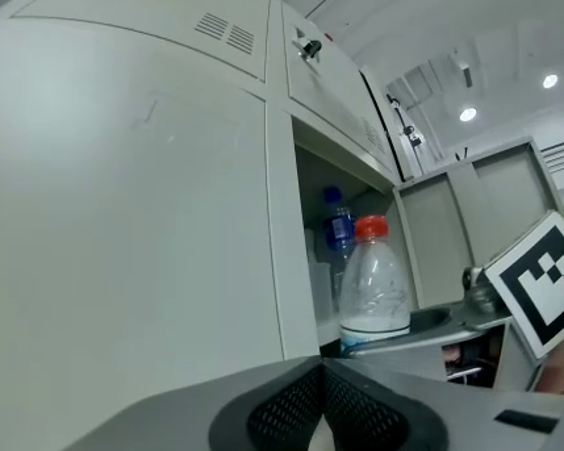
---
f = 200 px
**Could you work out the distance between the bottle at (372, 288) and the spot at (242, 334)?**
0.108 m

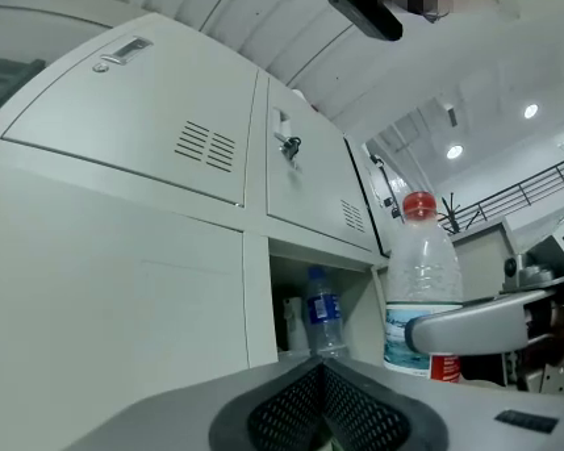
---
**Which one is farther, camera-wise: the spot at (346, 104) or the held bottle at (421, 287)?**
the spot at (346, 104)

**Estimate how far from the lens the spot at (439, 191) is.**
4.684 m

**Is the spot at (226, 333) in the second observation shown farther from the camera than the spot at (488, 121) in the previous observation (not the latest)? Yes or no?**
no

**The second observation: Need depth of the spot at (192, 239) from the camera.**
0.173 m

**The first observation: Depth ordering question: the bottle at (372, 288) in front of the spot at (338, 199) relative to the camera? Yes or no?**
yes

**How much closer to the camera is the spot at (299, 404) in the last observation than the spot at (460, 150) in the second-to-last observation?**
3.944 m

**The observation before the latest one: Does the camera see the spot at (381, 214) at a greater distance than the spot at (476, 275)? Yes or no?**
yes

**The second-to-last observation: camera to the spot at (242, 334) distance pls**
0.096 m

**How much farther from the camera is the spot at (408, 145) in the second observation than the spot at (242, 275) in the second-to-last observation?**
3.863 m

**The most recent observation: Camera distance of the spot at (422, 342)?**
0.087 m

